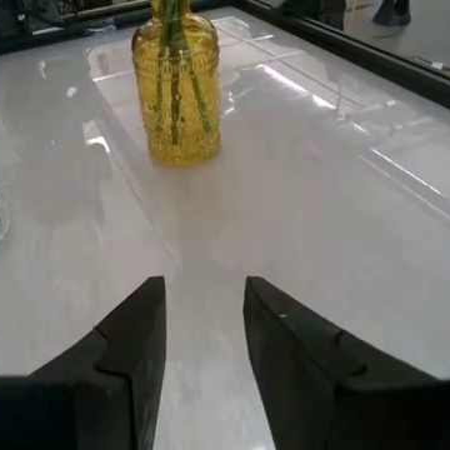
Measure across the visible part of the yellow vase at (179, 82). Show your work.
True size ≈ 6.4 cm
Edges: (137, 84), (219, 82)
Size in the image = sqrt((219 - 137)^2 + (84 - 82)^2) = 82 px
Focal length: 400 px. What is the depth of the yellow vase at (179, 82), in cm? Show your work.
Depth = focal length * true size / size in the image = 400 * 6.4 / 82 = 31.2 cm
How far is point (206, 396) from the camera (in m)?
0.189
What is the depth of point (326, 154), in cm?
32.8
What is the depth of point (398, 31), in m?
2.853
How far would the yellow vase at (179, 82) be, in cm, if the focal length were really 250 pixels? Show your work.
Depth = focal length * true size / size in the image = 250 * 6.4 / 82 = 19.5 cm
